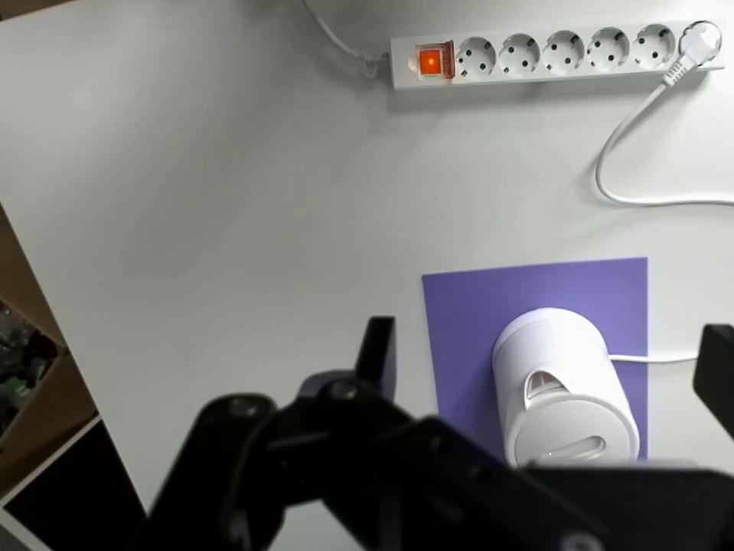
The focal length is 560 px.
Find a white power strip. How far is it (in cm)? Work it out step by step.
Location: (605, 50)
Edges: (391, 63), (678, 46)
Apparent size = √((678 − 391)² + (63 − 46)²) = 288 px
Real size ≈ 27.7 cm
Depth = focal length × real size / apparent size = 560 × 27.7 / 288 = 53.9 cm
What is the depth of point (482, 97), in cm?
59.1
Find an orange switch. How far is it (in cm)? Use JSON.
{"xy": [428, 55], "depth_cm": 55.2}
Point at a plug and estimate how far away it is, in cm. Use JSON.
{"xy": [701, 40], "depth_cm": 52.5}
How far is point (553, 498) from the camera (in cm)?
7.7
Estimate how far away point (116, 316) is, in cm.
70.2
